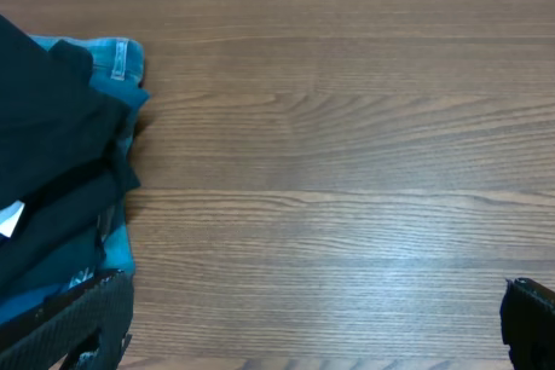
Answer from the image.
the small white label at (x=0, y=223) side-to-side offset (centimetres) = 23.2 to the left
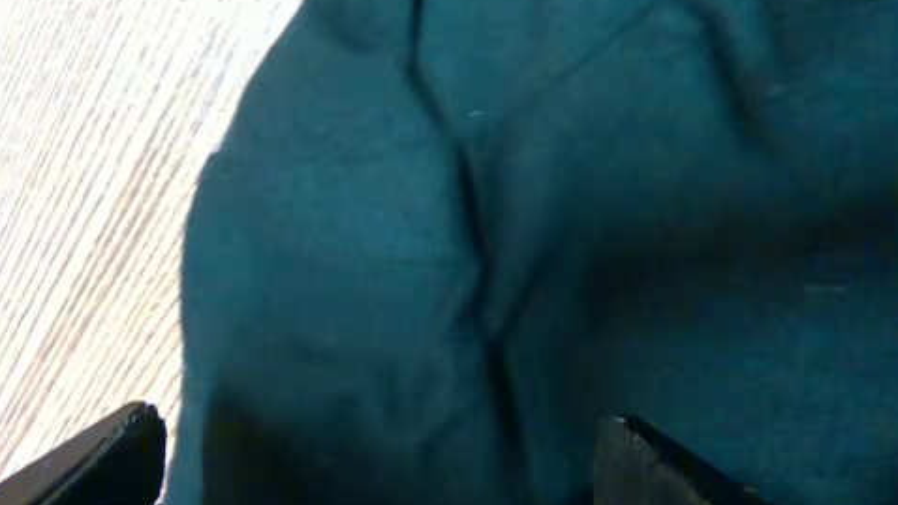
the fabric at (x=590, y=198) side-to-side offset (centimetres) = 4.0 to the right
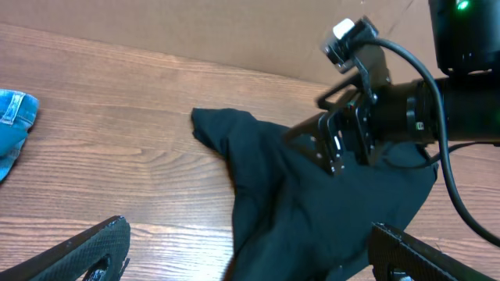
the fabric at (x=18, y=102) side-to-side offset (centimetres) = 33.1 to the left
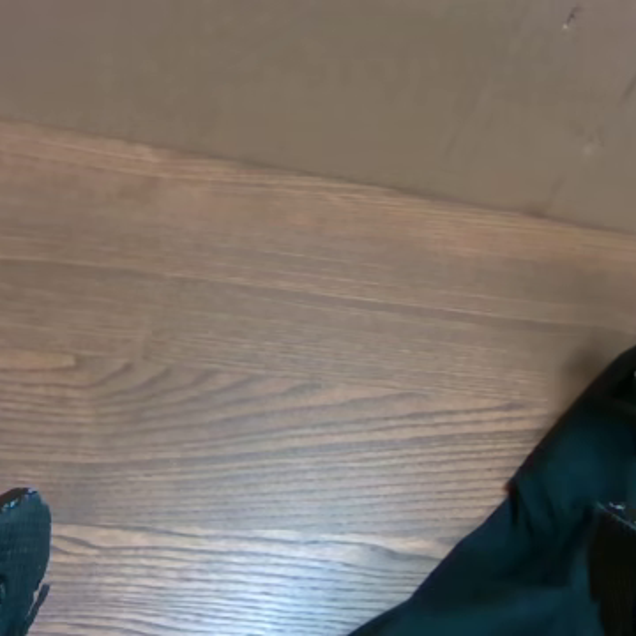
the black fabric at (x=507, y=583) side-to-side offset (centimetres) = 12.8 to the right
